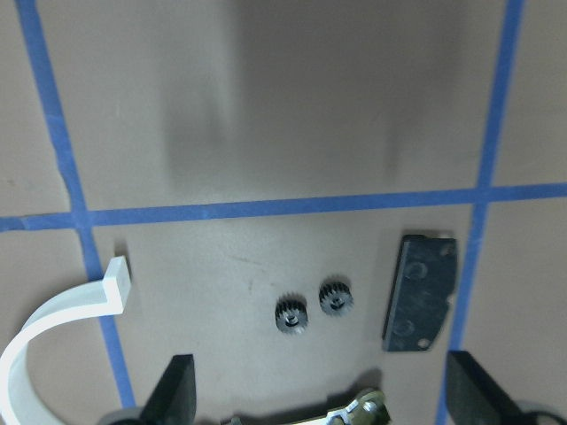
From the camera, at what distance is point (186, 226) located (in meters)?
0.247

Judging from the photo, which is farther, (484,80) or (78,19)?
(484,80)

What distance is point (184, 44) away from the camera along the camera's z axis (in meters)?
0.207

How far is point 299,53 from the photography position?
0.699 feet

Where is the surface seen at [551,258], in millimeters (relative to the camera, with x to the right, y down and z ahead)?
(181, 31, 279)

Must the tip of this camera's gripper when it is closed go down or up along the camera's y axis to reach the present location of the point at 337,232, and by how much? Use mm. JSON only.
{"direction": "up", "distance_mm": 46}

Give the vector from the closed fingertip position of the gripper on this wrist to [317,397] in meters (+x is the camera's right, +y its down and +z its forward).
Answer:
(0.012, 0.082, 0.152)

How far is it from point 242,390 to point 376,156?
195 mm

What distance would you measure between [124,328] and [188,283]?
55 mm

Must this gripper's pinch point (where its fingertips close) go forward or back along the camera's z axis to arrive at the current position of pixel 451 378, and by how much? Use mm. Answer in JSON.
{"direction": "back", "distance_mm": 20}

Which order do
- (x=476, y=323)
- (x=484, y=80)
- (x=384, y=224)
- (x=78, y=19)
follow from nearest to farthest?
(x=78, y=19)
(x=484, y=80)
(x=384, y=224)
(x=476, y=323)

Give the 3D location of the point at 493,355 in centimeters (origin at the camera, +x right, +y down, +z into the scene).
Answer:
(15.6, 10.7, 31.0)

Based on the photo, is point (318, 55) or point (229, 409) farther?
point (229, 409)

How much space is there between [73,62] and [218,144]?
0.268 ft

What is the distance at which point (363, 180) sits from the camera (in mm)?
245

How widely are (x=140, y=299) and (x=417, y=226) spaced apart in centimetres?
18.3

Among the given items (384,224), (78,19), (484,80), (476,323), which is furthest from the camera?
(476,323)

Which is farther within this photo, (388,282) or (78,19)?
(388,282)

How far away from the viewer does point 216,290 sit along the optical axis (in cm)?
26.7

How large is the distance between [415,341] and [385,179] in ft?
0.393

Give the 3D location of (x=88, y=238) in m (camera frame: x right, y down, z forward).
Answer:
(-0.118, 0.015, 0.244)

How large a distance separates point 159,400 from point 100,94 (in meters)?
0.162

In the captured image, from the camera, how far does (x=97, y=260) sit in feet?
0.822

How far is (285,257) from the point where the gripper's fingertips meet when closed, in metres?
0.106

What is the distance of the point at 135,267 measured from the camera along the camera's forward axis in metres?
0.255

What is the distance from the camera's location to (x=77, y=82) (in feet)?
0.687

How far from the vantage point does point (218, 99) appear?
0.219 m
